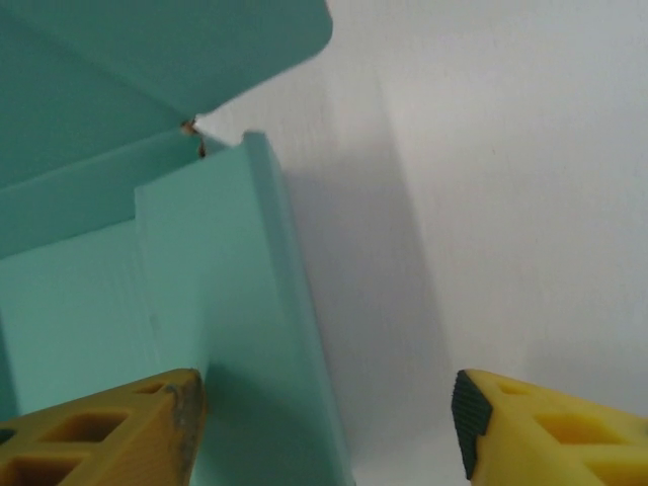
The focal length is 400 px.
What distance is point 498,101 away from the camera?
0.12 meters

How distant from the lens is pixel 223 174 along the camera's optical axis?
92 mm

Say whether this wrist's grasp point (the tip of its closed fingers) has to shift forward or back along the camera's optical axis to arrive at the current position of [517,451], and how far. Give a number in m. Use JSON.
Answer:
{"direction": "back", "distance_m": 0.026}

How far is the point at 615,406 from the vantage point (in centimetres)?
11.3

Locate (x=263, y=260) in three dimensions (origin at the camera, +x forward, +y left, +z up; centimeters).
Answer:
(9.0, 1.4, -0.4)

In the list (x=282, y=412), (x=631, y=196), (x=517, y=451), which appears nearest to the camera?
(x=517, y=451)

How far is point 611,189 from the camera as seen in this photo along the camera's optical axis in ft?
0.37

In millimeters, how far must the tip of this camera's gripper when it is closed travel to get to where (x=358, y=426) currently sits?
44

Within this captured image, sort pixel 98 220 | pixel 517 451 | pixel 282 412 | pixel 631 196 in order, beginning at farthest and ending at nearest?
pixel 98 220, pixel 631 196, pixel 282 412, pixel 517 451

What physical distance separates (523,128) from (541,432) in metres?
0.09

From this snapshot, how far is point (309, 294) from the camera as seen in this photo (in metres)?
0.13

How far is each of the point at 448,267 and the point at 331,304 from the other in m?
0.04

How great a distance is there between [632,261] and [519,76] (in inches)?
2.45

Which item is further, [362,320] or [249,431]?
[362,320]

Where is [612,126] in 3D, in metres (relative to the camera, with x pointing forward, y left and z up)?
(0.111, -0.081, 0.033)

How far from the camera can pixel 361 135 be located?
12.6 centimetres

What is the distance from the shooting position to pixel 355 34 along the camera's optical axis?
0.13m

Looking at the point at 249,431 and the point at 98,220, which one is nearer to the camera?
the point at 249,431

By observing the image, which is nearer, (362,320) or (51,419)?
(51,419)

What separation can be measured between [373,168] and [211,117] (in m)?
0.06

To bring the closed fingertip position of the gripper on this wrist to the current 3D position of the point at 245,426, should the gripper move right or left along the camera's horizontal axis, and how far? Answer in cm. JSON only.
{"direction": "left", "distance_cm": 2.0}

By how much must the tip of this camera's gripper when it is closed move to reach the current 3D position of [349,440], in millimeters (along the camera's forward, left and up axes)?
(36, -7, -30)

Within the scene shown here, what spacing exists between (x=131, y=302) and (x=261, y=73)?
0.10 m

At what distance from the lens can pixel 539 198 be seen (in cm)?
11.6

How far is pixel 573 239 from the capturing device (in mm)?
114

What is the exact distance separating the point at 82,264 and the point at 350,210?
0.339ft

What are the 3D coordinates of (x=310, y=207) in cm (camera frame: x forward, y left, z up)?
(13.0, 0.5, 1.2)
